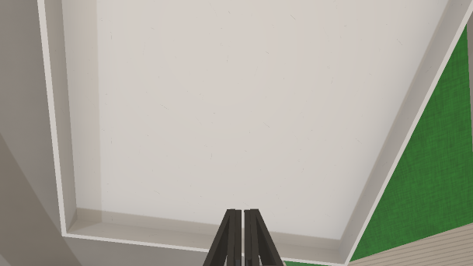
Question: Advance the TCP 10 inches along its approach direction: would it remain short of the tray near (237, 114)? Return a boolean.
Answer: False

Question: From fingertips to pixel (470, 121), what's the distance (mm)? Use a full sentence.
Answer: The gap from the gripper tips to pixel (470, 121) is around 277 millimetres.

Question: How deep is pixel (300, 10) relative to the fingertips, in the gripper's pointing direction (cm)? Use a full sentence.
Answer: Only counting the approach direction, pixel (300, 10) is forward of the fingertip plane by 15.1 centimetres.

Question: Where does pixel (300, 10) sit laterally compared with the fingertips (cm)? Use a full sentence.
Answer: With respect to the gripper tips, the lateral displacement of pixel (300, 10) is 4.7 centimetres to the right.

